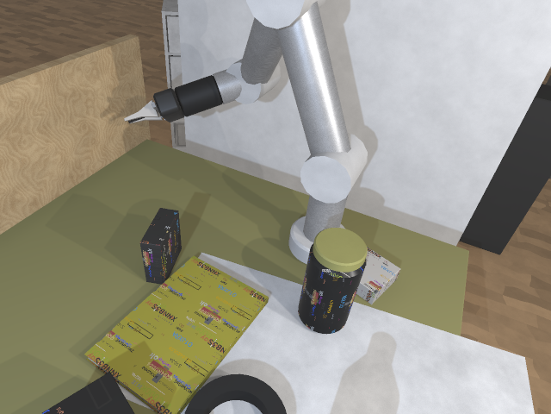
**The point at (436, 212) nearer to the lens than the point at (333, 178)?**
no

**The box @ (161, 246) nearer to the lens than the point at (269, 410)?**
no

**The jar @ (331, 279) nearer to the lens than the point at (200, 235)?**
yes

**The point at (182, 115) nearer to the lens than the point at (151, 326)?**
no

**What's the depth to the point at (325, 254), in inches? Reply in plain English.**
I'd say 18.9 inches.

